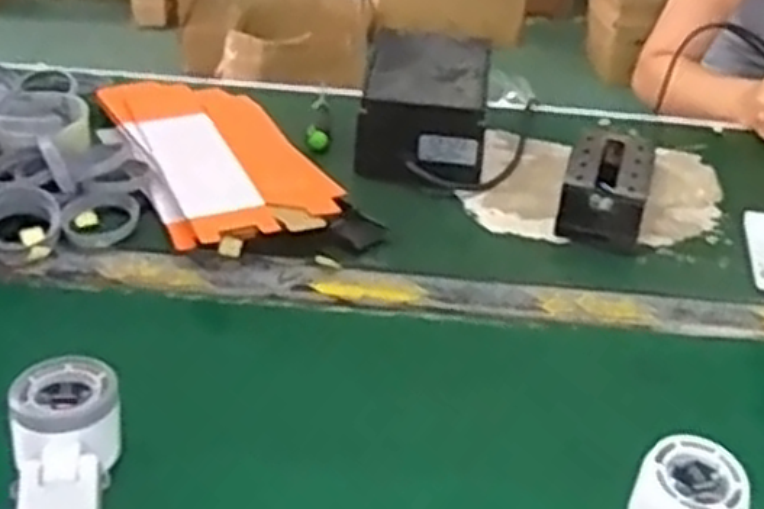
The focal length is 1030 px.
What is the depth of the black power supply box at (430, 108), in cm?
94.9
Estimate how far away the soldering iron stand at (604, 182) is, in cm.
85.2
